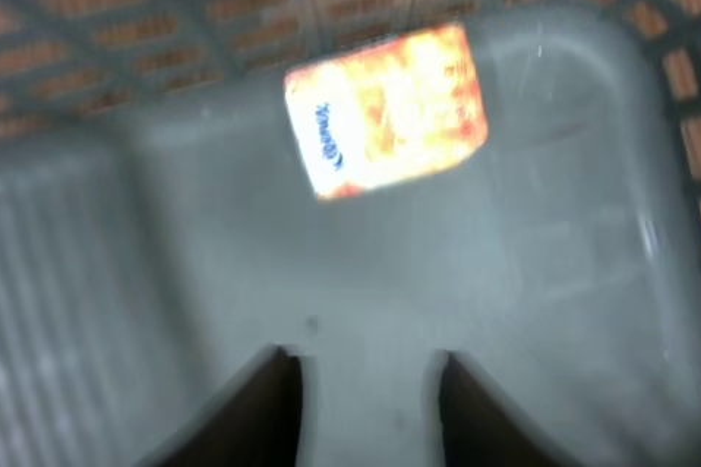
To line the gripper up with the orange label in its own frame, it must move 1.7 centimeters up.
The fingertips would draw level with the orange label after a forward move of 11.8 centimeters.
